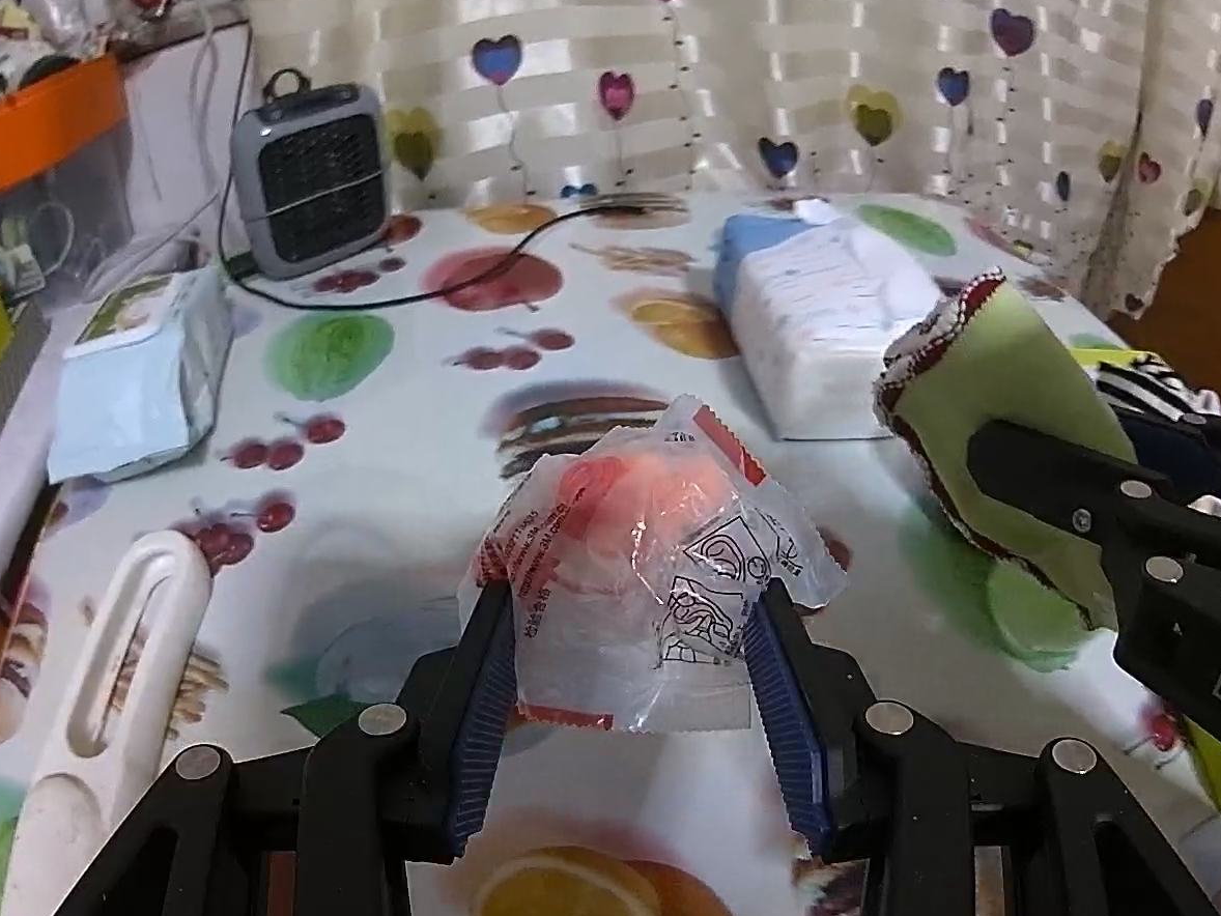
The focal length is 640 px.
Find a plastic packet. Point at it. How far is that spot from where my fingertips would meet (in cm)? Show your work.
Where the fingertips would meet: pixel (628, 598), depth ≈ 13.1 cm
Plastic packet: pixel (663, 547), depth ≈ 10.8 cm
Forward = object depth - fingertip depth = 10.8 - 13.1 = -2.3 cm
Right of the fingertips ≈ 0.6 cm
Down from the fingertips ≈ -1.5 cm
Straight-line distance = sqrt(forward^2 + right^2 + down^2) = sqrt((-2.3)^2 + 0.6^2 + (-1.5)^2) = 2.8 cm
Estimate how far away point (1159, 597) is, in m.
0.067
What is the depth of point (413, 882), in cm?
15.0
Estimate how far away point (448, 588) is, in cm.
23.4
